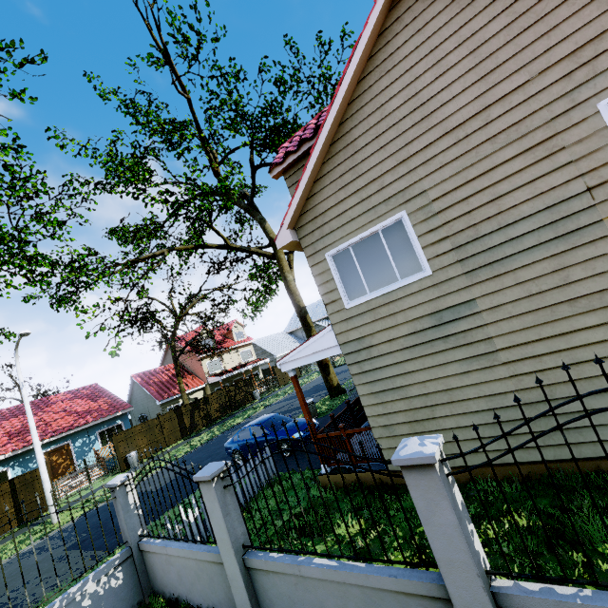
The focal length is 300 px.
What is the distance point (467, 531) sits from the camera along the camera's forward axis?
2.83 m

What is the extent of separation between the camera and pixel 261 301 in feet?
81.1

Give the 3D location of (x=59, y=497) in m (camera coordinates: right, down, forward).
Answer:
(-13.94, 11.02, 17.33)

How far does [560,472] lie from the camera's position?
5098 millimetres

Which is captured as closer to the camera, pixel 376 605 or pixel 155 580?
pixel 376 605

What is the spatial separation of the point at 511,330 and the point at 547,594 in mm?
3764

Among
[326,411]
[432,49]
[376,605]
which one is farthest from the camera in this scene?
[326,411]

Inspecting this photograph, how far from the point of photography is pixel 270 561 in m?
4.25

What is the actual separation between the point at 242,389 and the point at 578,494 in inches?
1112

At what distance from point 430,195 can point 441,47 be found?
259cm

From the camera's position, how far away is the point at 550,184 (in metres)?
4.87

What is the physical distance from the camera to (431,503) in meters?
2.85

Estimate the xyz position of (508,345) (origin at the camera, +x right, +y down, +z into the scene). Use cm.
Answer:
(362, 73, 537)

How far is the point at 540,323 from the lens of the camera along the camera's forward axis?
510 centimetres

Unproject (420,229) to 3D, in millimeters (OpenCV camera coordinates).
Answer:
(2291, -1468, 5984)

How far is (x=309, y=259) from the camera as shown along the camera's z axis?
7.43 metres

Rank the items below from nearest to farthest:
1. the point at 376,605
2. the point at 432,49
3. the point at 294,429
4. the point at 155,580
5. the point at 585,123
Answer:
the point at 376,605
the point at 585,123
the point at 432,49
the point at 155,580
the point at 294,429

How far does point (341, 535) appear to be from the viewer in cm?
583

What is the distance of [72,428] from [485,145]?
28641 millimetres

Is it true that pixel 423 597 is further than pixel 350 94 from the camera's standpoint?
No

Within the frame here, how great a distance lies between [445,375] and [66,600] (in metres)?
7.93

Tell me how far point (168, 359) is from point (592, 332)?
37.4 meters

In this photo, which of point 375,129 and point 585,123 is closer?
point 585,123
